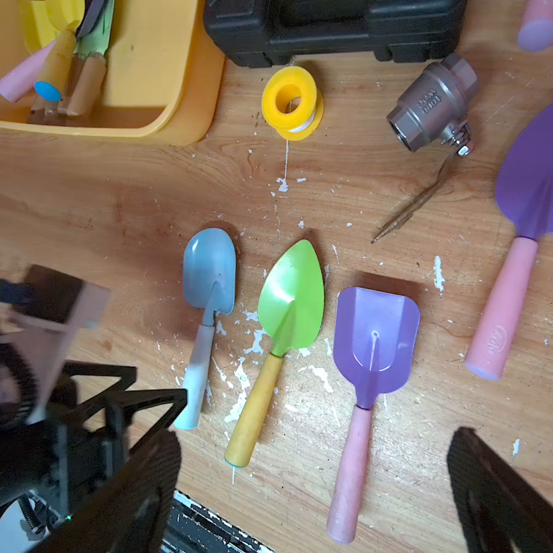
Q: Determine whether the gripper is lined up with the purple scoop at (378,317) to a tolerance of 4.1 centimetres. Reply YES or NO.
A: NO
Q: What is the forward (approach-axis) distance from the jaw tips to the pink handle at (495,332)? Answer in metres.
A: 0.121 metres
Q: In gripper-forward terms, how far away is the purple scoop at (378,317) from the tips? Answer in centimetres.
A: 16.7 centimetres
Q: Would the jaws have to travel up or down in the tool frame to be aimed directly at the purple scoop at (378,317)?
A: down
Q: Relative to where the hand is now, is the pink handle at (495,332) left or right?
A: right
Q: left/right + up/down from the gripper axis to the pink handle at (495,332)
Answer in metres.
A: 0.129 metres to the right, 0.051 metres down
